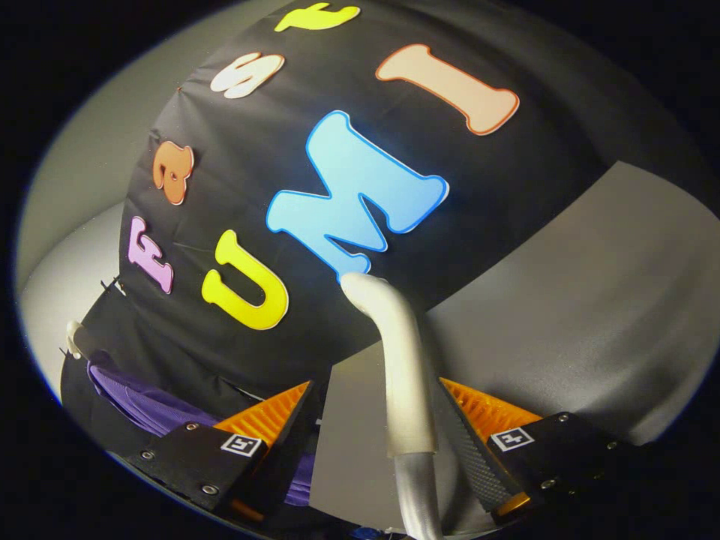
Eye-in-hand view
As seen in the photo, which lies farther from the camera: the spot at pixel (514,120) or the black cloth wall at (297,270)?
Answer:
the black cloth wall at (297,270)
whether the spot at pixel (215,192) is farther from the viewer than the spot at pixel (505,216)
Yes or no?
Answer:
yes
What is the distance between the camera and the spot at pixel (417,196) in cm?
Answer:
45.3 cm
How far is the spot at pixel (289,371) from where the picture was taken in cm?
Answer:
75.1 cm
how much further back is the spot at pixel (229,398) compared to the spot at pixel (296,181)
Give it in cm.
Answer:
23.1 cm
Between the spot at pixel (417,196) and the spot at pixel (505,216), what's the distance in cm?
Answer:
18.5 cm
